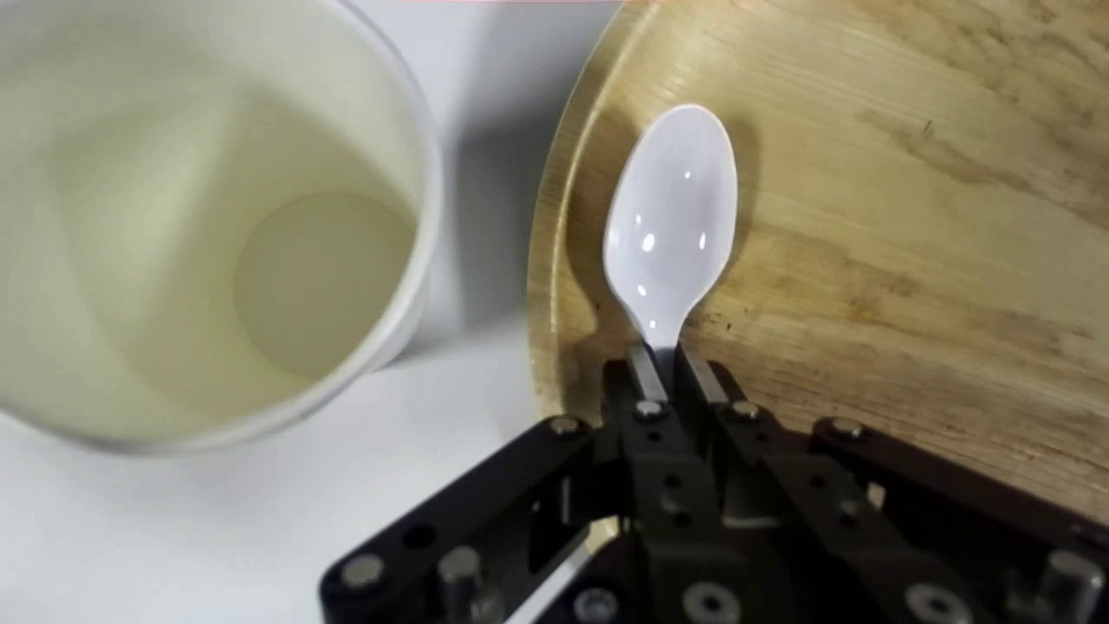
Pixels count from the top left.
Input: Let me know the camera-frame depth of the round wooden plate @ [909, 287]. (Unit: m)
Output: 0.171
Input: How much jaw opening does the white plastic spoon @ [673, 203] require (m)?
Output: 0.036
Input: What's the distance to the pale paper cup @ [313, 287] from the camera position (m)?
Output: 0.168
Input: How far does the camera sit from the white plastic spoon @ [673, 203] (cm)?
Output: 16.1
